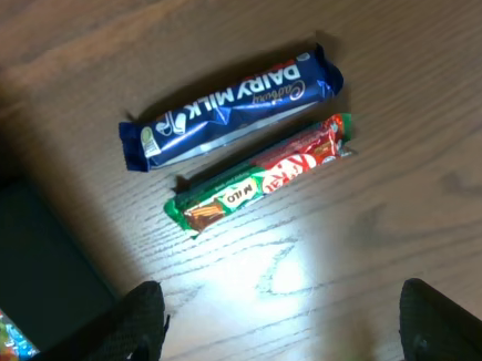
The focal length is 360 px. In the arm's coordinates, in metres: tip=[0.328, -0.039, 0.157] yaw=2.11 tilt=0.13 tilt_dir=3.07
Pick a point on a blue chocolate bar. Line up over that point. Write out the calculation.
Blue chocolate bar: at (197, 127)
Going straight down, the gripper lands at: (261, 154)
Error right in the picture ≈ -0.040 m
Error up in the picture ≈ 0.021 m
Picture right, in the arm's axes = (cos(yaw), sin(yaw)) = (cos(2.11), sin(2.11)) = (-0.513, 0.858)
Picture up, in the arm's axes = (-sin(yaw), cos(yaw)) = (-0.858, -0.513)
Move = error right × picture right + error up × picture up = -0.040 × (-0.513, 0.858) + 0.021 × (-0.858, -0.513) = (0.003, -0.045) m
New position = tip + move = (0.328, -0.039) + (0.003, -0.045) = (0.331, -0.084) m
Length of the move = √(0.003² + (-0.045)²) = 0.045 m
Already lined up (within 0.02 m)? 0.045 ≥ 0.02, so no
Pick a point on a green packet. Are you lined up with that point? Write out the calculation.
Green packet: at (222, 195)
Going straight down, the gripper lands at: (261, 154)
Error right in the picture ≈ -0.027 m
Error up in the picture ≈ -0.026 m
Picture right, in the arm's axes = (cos(yaw), sin(yaw)) = (cos(2.11), sin(2.11)) = (-0.513, 0.858)
Picture up, in the arm's axes = (-sin(yaw), cos(yaw)) = (-0.858, -0.513)
Move = error right × picture right + error up × picture up = -0.027 × (-0.513, 0.858) + (-0.026) × (-0.858, -0.513) = (0.036, -0.010) m
New position = tip + move = (0.328, -0.039) + (0.036, -0.010) = (0.364, -0.049) m
Length of the move = √(0.036² + (-0.010)²) = 0.037 m
Lined up (within 0.02 m)? 0.037 ≥ 0.02, so no
